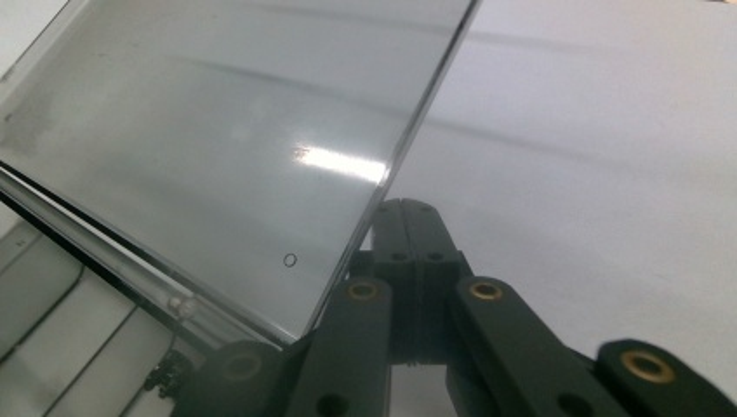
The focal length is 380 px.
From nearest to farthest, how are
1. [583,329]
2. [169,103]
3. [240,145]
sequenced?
[583,329] < [240,145] < [169,103]

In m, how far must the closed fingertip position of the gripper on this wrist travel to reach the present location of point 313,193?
0.052

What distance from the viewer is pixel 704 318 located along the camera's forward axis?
105mm

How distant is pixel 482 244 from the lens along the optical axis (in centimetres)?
12.9

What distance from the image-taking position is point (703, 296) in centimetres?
10.8

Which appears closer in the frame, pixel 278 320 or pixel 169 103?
pixel 278 320

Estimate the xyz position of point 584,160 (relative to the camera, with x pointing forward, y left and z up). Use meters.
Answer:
(0.139, -0.080, 0.017)

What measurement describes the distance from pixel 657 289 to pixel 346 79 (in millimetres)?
153

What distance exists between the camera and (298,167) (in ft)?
0.541

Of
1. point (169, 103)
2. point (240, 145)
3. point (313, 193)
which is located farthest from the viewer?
point (169, 103)

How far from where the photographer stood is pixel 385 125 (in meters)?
0.168

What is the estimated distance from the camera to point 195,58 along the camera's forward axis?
22.6 cm

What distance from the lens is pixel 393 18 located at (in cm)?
21.0

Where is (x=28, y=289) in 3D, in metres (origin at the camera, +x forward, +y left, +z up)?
(0.152, 0.137, -0.033)

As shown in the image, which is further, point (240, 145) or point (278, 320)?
point (240, 145)

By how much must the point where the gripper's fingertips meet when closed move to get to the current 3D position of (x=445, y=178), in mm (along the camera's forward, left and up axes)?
(34, -21, 18)

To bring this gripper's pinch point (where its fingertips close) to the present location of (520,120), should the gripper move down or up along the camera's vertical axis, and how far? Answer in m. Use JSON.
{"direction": "up", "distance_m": 0.042}

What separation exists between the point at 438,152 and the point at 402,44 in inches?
3.01

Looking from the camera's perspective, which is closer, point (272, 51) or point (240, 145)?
point (240, 145)

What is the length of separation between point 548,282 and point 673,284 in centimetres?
3.5

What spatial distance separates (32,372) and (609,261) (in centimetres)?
19.8

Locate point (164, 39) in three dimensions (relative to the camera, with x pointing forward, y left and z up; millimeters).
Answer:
(246, 133, 111)

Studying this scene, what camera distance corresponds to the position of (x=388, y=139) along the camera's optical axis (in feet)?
0.535

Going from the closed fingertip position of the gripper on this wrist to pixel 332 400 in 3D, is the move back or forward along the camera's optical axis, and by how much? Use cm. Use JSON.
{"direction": "back", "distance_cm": 6.5}

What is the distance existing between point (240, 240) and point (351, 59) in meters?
0.112

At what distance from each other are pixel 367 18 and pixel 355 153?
100 mm

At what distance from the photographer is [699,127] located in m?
0.138
